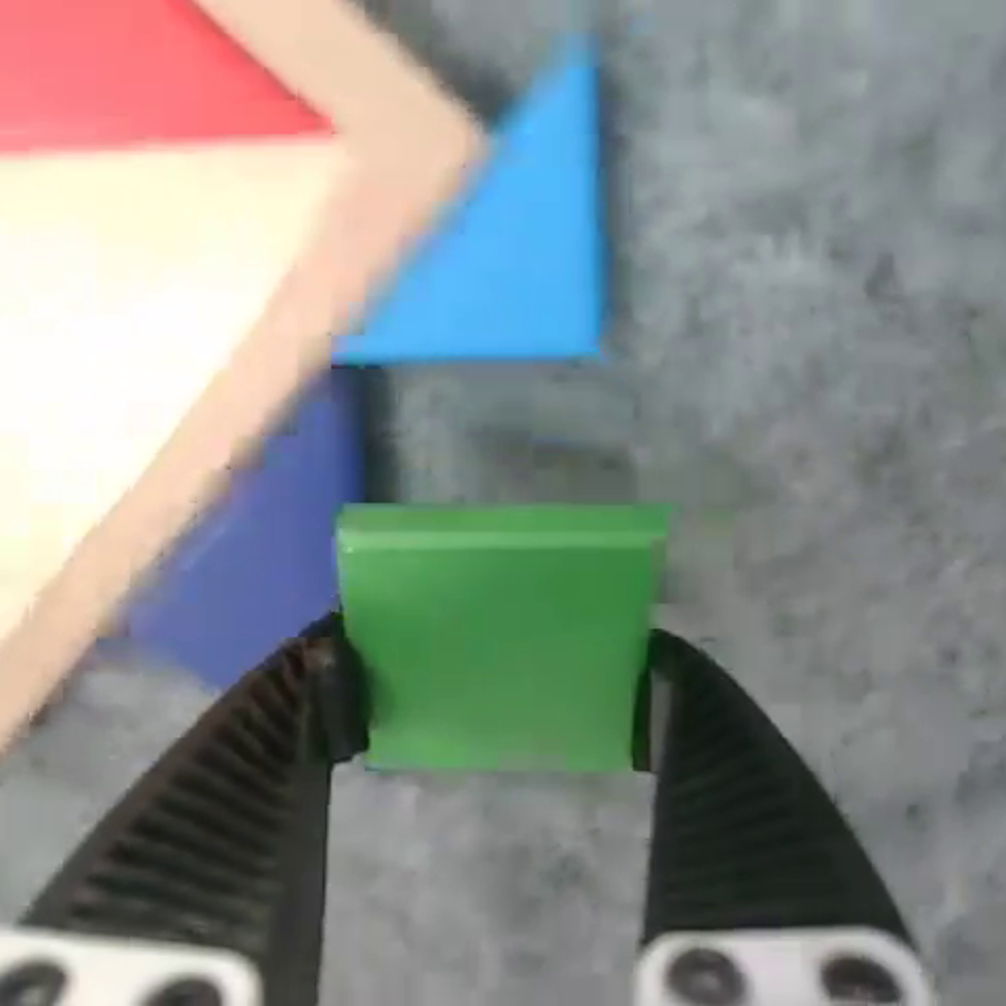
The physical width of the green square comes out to 3.6 centimetres.
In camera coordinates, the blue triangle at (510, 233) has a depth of 10.6 centimetres.
